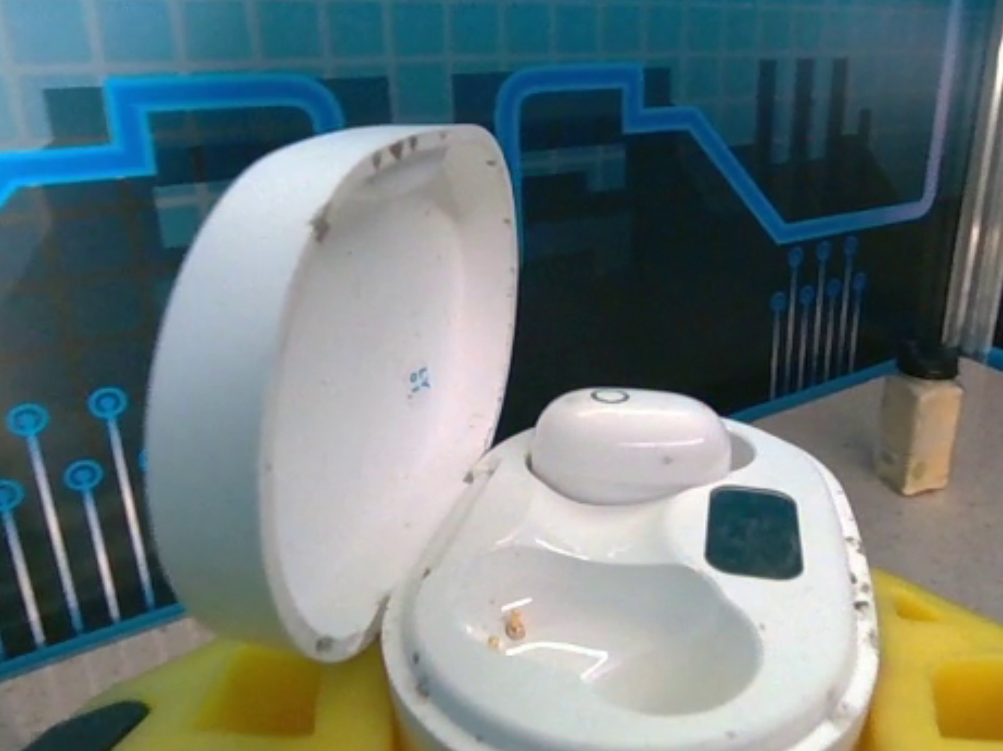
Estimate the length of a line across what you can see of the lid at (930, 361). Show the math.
Real size ~ 4.2 cm
Edges: (897, 361), (958, 361)
Apparent size = 958 - 897 = 61 px
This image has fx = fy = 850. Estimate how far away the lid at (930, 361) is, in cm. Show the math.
Distance = focal length * real size / apparent size = 850 * 4.2 / 61 = 58.5 cm
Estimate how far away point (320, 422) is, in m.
0.071
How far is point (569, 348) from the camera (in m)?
0.640
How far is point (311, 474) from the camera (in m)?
0.068
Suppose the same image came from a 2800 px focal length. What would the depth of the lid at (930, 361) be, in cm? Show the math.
Distance = focal length * real size / apparent size = 2800 * 4.2 / 61 = 192.8 cm
